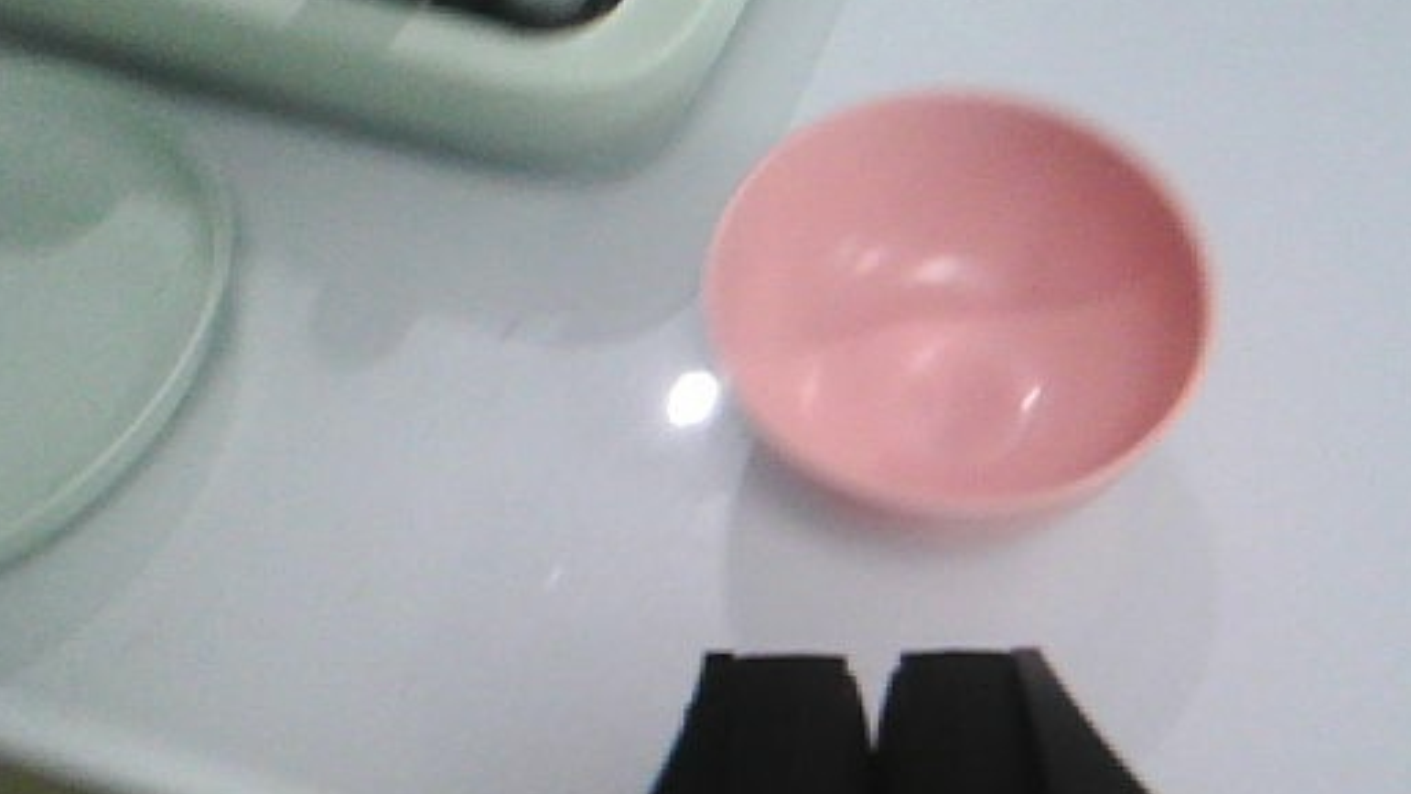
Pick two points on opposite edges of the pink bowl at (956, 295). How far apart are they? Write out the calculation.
True size ≈ 13.2 cm
Edge pixels: (706, 304), (1206, 304)
Size in pixels = 1206 - 706 = 500 px
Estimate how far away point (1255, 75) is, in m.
0.494
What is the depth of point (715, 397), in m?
0.407
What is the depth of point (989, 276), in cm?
41.5
